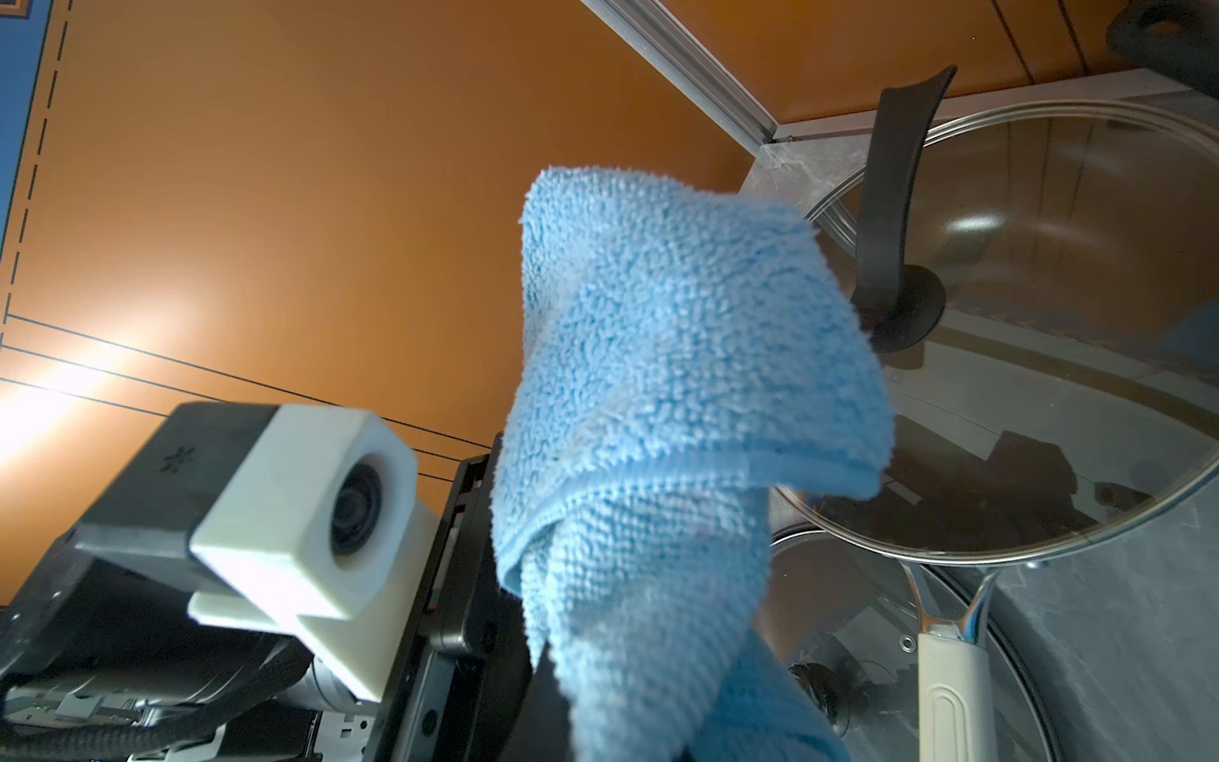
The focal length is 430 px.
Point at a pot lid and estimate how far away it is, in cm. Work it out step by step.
Position in the image: (1056, 390)
Edges: (999, 109), (999, 562)
Apparent size = 562 − 109 = 453 px
Real size ≈ 28.4 cm
Depth = focal length × real size ÷ apparent size = 430 × 28.4 ÷ 453 = 27.0 cm
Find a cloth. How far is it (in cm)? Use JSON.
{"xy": [700, 390], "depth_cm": 6.1}
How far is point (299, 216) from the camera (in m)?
0.527
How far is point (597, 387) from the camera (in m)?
0.071
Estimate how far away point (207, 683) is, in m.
0.141
